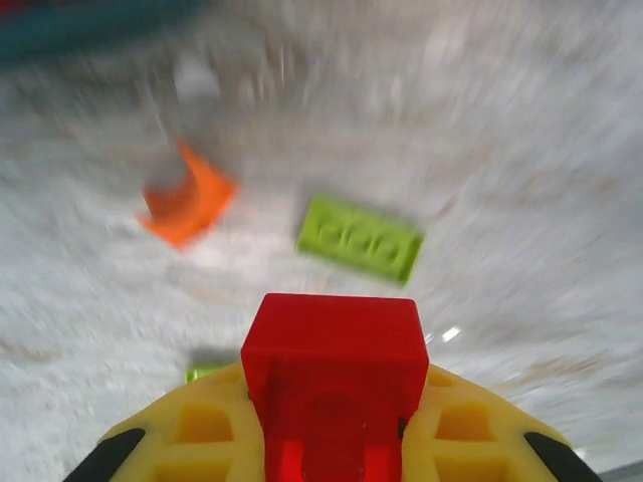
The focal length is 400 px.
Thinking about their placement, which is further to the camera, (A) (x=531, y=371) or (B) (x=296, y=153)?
(A) (x=531, y=371)

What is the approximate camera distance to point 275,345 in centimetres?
6.6

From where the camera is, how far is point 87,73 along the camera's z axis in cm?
19.1

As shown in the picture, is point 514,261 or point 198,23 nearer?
point 198,23

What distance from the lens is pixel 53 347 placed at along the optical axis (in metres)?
0.207

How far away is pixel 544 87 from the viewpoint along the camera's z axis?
0.218 m

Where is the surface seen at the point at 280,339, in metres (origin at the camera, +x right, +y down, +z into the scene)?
(-0.008, 0.017, 0.067)

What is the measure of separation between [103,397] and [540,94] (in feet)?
0.963

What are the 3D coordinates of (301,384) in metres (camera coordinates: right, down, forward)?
(-0.004, 0.024, 0.065)

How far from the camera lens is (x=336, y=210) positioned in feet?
0.673

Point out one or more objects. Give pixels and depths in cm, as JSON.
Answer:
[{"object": "red lego", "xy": [332, 351], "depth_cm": 6.4}]

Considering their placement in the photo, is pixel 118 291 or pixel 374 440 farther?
pixel 118 291

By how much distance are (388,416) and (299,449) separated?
0.019m

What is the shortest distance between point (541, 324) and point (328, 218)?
0.484 ft

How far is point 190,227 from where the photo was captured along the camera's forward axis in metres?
0.145

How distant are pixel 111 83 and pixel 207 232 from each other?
87mm

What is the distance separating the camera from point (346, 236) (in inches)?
8.19

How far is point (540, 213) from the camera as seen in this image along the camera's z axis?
22.8 cm
